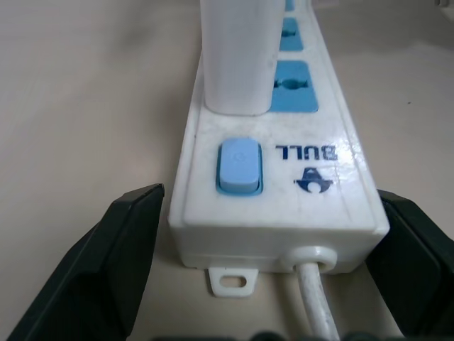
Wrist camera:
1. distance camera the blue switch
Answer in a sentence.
The camera is separated from the blue switch by 7.9cm.
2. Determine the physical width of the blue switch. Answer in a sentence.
From the image, the width of the blue switch is estimated at 1.3cm.
